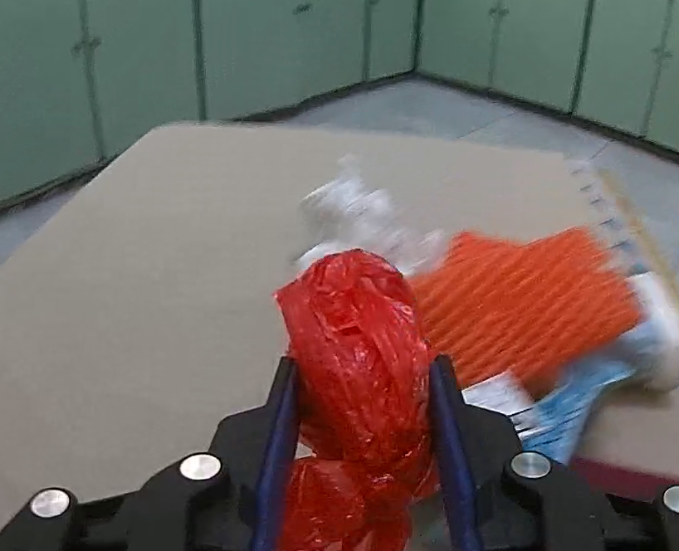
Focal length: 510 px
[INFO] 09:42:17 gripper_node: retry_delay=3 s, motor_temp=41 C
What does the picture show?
A gripper holds a crumpled red plastic bag above a beige surface with other soft items lying nearby.

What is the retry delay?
The retry delay is 3 s.

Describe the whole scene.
A black gripper with blue-lined fingers grips a crinkled red plastic bag over a beige table. Behind it and to the right are a crumpled white item, a ridged orange cloth-like item and some blue and white material. Green cabinets line the room in the background.

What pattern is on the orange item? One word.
Ridged

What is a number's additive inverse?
Its negative, which sums with it to zero

Who's closer to the camera, the crinkly red bag seen at <354, 363> or the table seen at <73, 338>?
Of the crinkly red bag seen at <354, 363> and the table seen at <73, 338>, nearest the camera position is the crinkly red bag.

